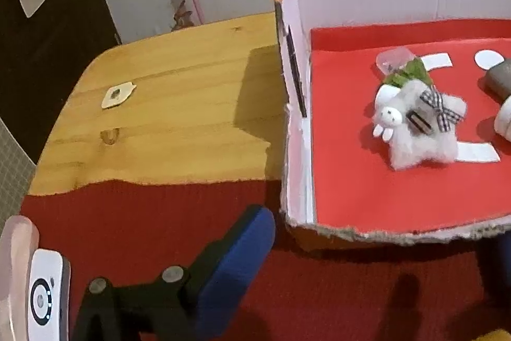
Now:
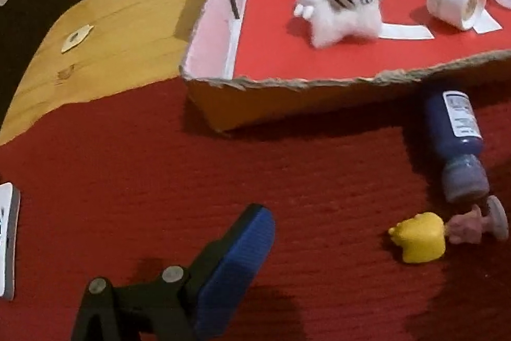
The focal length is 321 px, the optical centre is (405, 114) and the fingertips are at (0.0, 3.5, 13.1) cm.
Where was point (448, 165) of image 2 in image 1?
out of view
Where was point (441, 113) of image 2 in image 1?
out of view
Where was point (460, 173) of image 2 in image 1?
out of view
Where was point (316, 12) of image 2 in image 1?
[395, 135]
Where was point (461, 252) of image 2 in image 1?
out of view
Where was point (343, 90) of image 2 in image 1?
[440, 241]
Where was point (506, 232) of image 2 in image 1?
out of view
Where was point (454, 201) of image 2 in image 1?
out of view
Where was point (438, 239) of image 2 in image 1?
out of view
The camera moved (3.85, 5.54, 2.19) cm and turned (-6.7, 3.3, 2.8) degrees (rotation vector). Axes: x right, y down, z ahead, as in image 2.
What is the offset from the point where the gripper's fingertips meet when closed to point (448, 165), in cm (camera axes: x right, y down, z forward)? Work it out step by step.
Same point in image 1: out of view, so can't triangulate
Depth by eye ≈ 14.1 cm
Right of the camera = (x - centre x) * depth / focal length = (448 - 405) * 14.1 / 321 = 1.9 cm
Down from the camera = (y - centre y) * depth / focal length = (165 - 114) * 14.1 / 321 = 2.2 cm
From the fingertips = (right, down, depth) - fingertips = (1.9, 2.2, 14.1) - (0.0, 3.5, 13.1) = (1.9, -1.3, 1.0) cm
Is that point where the fingertips would close? maybe
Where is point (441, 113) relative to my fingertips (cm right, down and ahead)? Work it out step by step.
Same point in image 1: out of view, so can't triangulate
Depth by eye ≈ 14.7 cm
Right of the camera = (x - centre x) * depth / focal length = (441 - 405) * 14.7 / 321 = 1.6 cm
Down from the camera = (y - centre y) * depth / focal length = (113 - 114) * 14.7 / 321 = 0.0 cm
From the fingertips = (right, down, depth) - fingertips = (1.6, 0.0, 14.7) - (0.0, 3.5, 13.1) = (1.6, -3.5, 1.6) cm
Is that point where the fingertips would close? no
